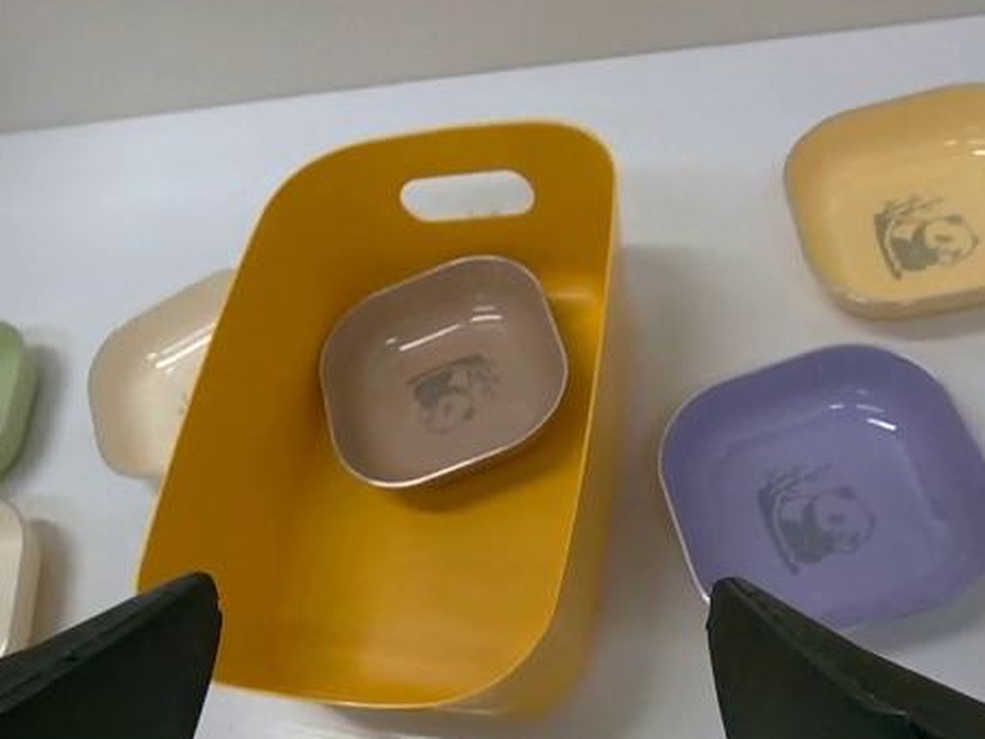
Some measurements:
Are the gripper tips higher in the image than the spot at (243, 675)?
Yes

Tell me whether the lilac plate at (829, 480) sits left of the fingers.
No

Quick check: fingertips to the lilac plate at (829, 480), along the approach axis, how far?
About 20.4 cm

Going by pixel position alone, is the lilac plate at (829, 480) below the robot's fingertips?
No

